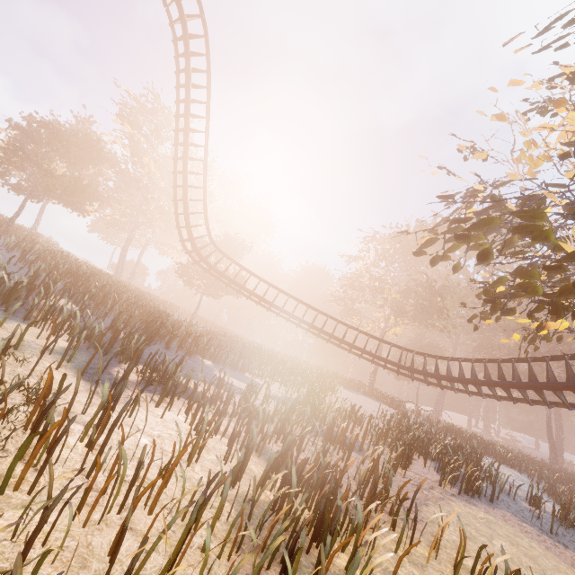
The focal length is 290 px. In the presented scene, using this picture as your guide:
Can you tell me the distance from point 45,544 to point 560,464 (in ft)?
216

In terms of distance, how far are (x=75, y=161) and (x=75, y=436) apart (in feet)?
111

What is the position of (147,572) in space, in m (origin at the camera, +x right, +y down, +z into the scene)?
(-1.62, 3.31, 3.33)

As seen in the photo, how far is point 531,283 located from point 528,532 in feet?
29.1

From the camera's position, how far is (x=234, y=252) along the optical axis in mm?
33562

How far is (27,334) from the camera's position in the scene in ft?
26.6

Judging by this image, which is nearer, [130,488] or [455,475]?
[130,488]

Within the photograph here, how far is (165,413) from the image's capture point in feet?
24.2

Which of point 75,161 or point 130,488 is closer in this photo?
point 130,488

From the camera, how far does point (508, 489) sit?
15.8m

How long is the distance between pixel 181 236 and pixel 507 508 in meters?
22.8

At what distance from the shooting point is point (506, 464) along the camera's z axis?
26016 millimetres

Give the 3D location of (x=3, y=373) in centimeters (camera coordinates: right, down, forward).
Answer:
(-470, 142, 475)

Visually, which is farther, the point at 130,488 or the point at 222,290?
the point at 222,290

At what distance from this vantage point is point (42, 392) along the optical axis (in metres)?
4.71

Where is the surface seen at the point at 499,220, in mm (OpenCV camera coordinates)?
(5061, -1594, 6848)

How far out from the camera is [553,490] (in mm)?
22219

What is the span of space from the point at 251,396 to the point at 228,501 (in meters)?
4.65

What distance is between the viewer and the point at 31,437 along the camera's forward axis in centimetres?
348

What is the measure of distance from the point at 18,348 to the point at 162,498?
5710 millimetres

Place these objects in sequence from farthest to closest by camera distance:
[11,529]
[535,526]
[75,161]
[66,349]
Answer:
[75,161] → [535,526] → [66,349] → [11,529]

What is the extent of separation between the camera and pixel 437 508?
871cm

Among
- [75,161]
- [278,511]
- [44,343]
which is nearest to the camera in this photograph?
[278,511]
